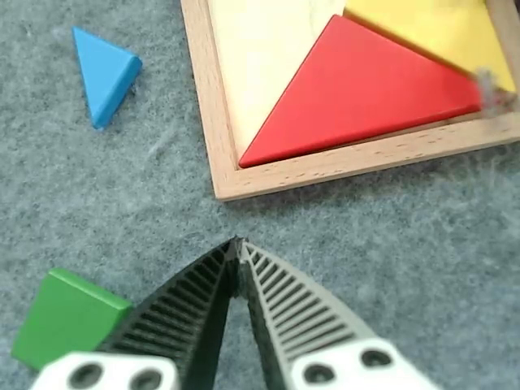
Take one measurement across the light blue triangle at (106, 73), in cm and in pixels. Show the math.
Real size ≈ 2.3 cm
Edge pixels: (83, 78), (140, 67)
Apparent size = √((140 − 83)² + (78 − 67)²) = 58 px
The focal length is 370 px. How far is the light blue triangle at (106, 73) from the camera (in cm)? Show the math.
Depth = focal length × real size / apparent size = 370 × 2.3 / 58 = 14.7 cm
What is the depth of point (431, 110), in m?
0.13
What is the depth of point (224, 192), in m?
0.13
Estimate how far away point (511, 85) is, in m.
0.12
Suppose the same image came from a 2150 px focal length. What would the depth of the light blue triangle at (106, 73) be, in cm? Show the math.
Depth = focal length × real size / apparent size = 2150 × 2.3 / 58 = 85.3 cm
